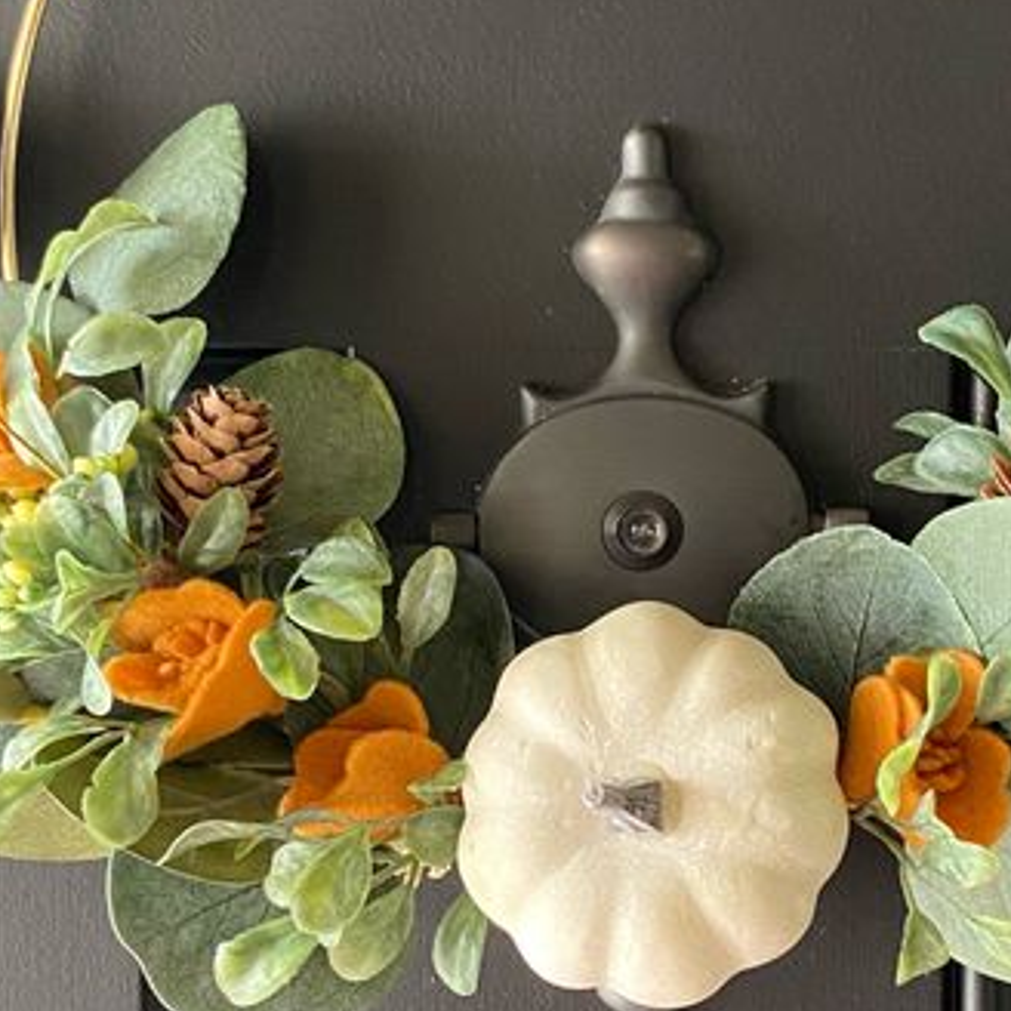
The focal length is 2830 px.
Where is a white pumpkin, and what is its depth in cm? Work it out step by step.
Position in the image: (651, 806)
Opposite edges: (611, 997), (688, 618)
Size in pixels = sqrt((688 - 611)**2 + (997 - 618)**2) = 387 px
Real size ~ 7.3 cm
Distance = focal length * real size / size in pixels = 2830 * 7.3 / 387 = 53.4 cm
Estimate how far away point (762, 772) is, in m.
0.54
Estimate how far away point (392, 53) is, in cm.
61.9
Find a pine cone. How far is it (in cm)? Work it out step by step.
Position in the image: (220, 457)
Opposite edges: (226, 386), (245, 540)
Size in pixels = sqrt((245 - 226)**2 + (540 - 386)**2) = 155 px
Real size ~ 3.1 cm
Distance = focal length * real size / size in pixels = 2830 * 3.1 / 155 = 56.6 cm
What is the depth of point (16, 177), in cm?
61.9
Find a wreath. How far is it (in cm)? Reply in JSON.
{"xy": [642, 747], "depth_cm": 53.7}
